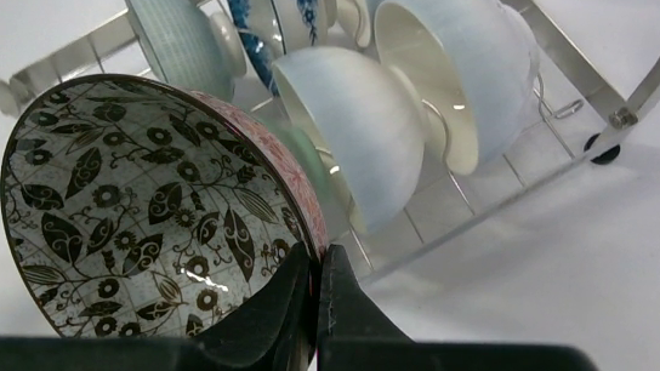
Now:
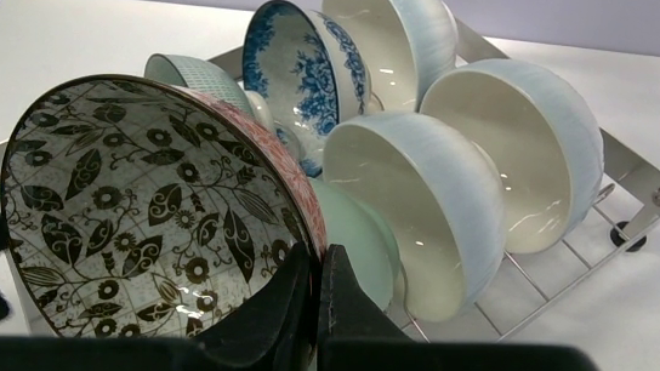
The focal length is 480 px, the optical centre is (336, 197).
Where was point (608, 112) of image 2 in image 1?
[630, 0]
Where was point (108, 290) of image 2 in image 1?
moved
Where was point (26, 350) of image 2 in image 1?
on the gripper
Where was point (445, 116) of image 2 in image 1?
[392, 40]
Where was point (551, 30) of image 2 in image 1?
out of view
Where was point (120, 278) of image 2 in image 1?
moved
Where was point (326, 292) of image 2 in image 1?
on the gripper
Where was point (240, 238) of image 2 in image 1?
moved
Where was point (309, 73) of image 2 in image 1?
out of view
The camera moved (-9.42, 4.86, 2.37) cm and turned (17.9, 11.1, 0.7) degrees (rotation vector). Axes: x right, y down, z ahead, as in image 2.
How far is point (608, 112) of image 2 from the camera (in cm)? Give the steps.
Same point in image 1: (630, 0)
Lens distortion: small
Without the rotation = (630, 0) rotated by (-17.9, -11.1, -0.7) degrees = (498, 167)
Disparity in x = 498 - 608 = -110 px
Pixels from centre = 498 - 336 = 162 px
Depth = (focal length · move right - pixels from centre · move ahead) / disparity = (480 · (-9.42) - 162 · 2.37) / (-110) = (-4521.6 - 383.94) / (-110) = -4905.54 / (-110) = 44.6 cm
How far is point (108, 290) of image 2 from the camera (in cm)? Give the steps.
Same point in image 1: it moved, so can't triangulate
Depth by eye ≈ 18.5 cm
